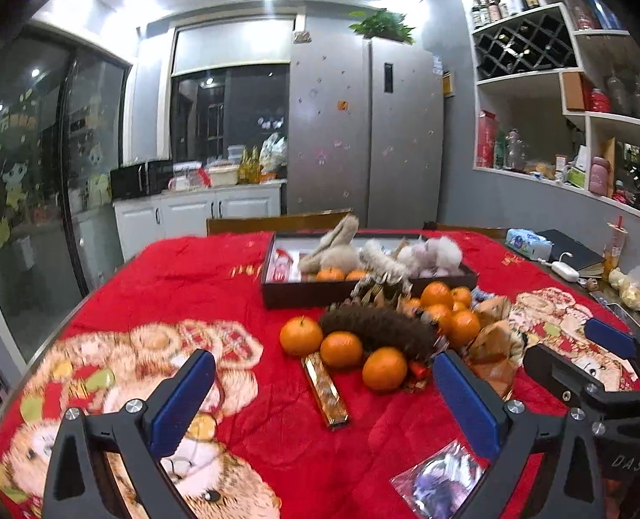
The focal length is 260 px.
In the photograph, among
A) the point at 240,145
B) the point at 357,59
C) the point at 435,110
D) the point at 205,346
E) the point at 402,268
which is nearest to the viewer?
the point at 205,346

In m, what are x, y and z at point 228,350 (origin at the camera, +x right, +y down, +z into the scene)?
(-0.093, 0.091, 0.242)

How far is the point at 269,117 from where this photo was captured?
6.107 feet

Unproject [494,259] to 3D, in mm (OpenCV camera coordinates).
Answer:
(397, -5, 497)

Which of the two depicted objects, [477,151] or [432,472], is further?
[477,151]

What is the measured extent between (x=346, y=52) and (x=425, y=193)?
36.99 inches

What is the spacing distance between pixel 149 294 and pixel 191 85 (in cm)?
224.7

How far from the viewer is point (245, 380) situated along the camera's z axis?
0.673ft

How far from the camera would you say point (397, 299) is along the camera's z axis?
0.891 feet

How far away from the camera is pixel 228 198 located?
5.457ft

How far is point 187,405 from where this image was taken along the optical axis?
7.6 cm

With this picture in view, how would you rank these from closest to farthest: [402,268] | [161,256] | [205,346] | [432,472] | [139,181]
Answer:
[432,472] → [205,346] → [402,268] → [161,256] → [139,181]

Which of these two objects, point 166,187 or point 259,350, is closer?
point 259,350

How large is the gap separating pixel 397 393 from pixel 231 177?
178.1 cm

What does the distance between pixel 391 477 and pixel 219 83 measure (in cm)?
246.1

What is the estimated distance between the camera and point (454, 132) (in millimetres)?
1254

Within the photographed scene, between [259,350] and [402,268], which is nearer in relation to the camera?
[259,350]

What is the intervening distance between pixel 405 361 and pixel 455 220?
1.412 meters

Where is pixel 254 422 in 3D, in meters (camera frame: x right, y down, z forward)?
(-0.051, 0.123, 0.165)

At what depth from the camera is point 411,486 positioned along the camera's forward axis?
0.363ft

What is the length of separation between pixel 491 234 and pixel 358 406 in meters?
0.936

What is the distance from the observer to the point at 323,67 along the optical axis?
108.6 centimetres

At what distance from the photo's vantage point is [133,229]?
1586 mm
